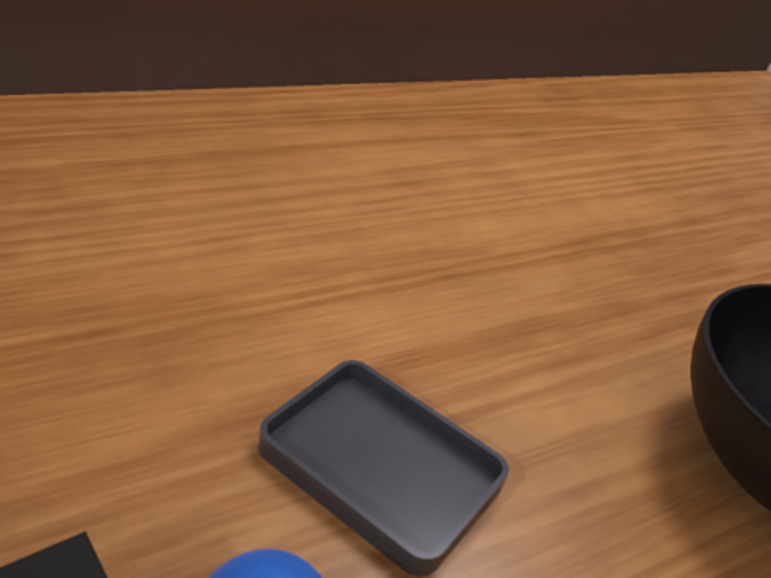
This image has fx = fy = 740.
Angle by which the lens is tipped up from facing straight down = 54°
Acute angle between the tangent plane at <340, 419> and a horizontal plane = 0°
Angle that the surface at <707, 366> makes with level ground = 87°
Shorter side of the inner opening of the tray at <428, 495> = 53 mm
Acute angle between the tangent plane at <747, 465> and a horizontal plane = 66°
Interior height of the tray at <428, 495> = 8 mm
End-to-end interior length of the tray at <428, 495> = 75 mm
